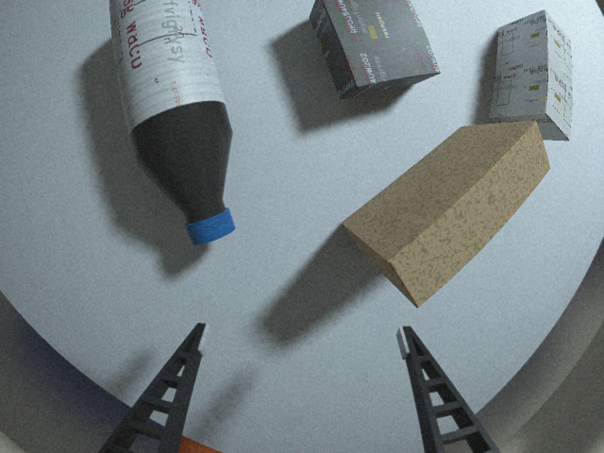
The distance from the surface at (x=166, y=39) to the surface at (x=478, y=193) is 18.5 centimetres.
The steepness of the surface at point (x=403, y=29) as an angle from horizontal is 0 degrees.
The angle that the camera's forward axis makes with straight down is 16 degrees.
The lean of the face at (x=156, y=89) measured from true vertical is 88 degrees.
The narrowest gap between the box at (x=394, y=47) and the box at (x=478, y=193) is 5.3 centimetres.
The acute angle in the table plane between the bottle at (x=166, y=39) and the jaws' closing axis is 74 degrees.
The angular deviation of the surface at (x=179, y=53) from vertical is 57 degrees.
